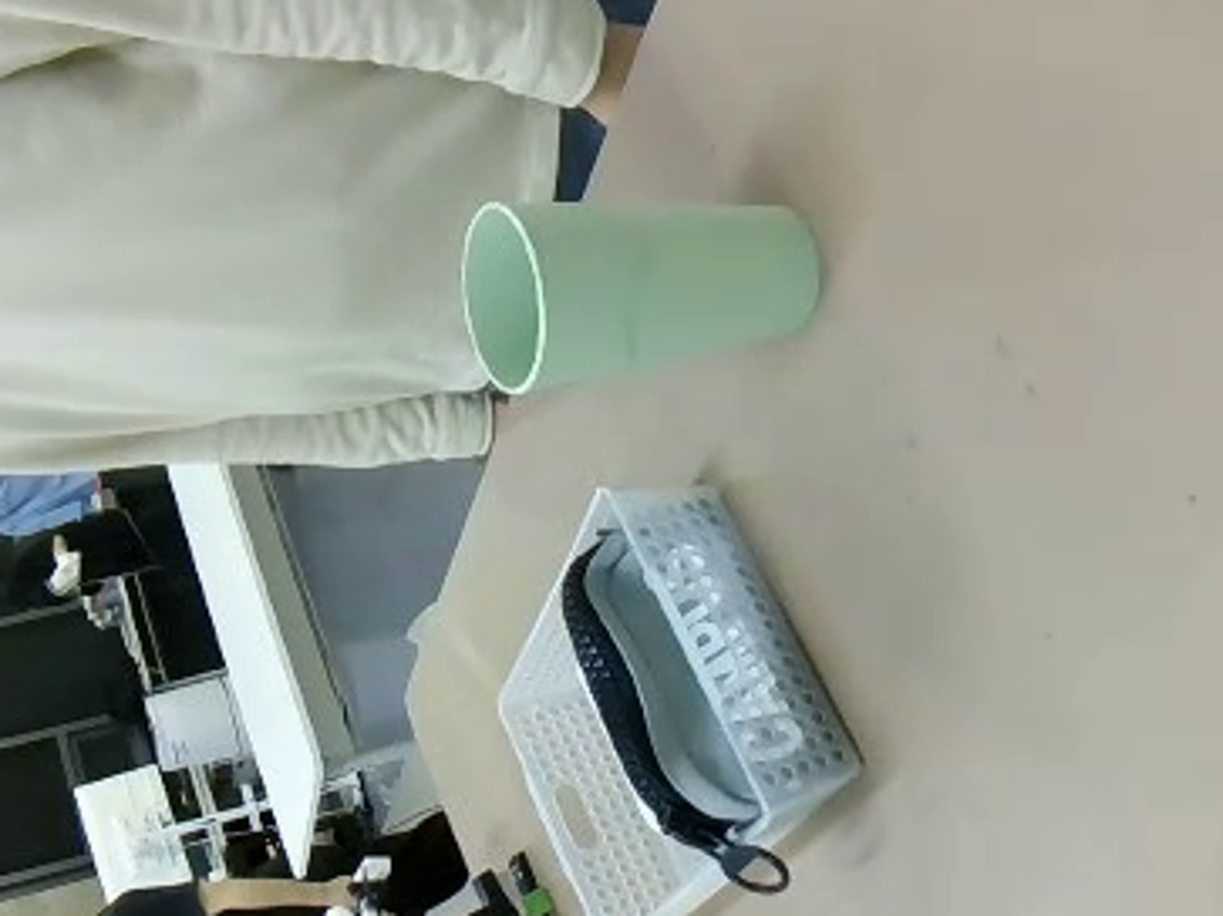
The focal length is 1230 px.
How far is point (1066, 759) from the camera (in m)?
0.49
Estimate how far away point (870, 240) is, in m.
0.52
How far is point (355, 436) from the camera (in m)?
0.93
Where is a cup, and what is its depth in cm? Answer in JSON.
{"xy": [581, 291], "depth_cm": 47.1}
